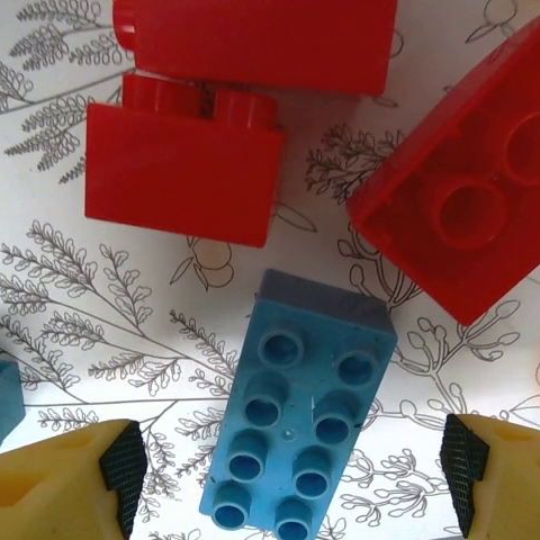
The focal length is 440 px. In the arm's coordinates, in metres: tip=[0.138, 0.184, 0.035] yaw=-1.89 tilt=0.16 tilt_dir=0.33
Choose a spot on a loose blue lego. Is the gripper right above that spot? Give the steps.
Loose blue lego: pixel (302, 422)
Going straight down, the gripper lands at: (296, 411)
Error right in the image ≈ 0.001 m
Error up in the image ≈ -0.004 m
Image right, in the arm's axes = (cos(yaw), sin(yaw)) = (cos(-1.89), sin(-1.89)) = (-0.314, -0.949)
Image up, in the arm's axes = (-sin(yaw), cos(yaw)) = (0.949, -0.314)
Move = error right × image right + error up × image up = 0.001 × (-0.314, -0.949) + (-0.004) × (0.949, -0.314) = (-0.004, 0.000) m
Goal = tip + move = (0.138, 0.184) + (-0.004, 0.000) = (0.134, 0.184) m
Length of the move = √((-0.004)² + 0.000²) = 0.004 m
Lined up (within 0.02 m)? 0.004 < 0.02, so yes
